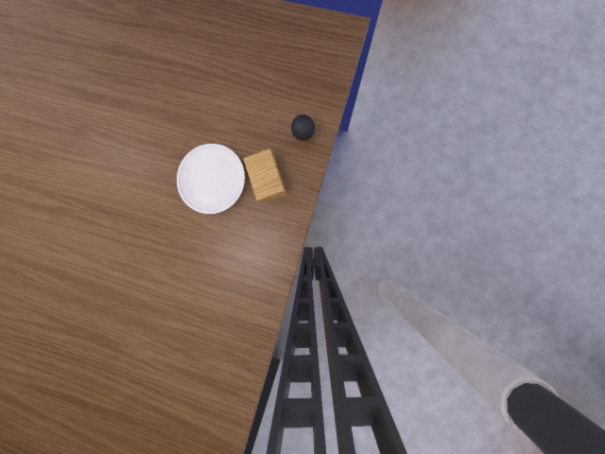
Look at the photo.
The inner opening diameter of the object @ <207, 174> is 12.5 cm.
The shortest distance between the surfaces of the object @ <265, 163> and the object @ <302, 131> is 4.8 cm.
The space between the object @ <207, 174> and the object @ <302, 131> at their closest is 10.8 cm.
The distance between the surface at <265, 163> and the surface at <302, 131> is 8.3 cm.
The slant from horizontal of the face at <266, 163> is 0°.
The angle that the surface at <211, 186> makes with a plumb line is 90°.
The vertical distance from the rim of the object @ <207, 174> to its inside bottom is 0.9 cm.
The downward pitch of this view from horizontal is 85°.
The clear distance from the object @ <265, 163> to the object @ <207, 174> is 1.0 cm.
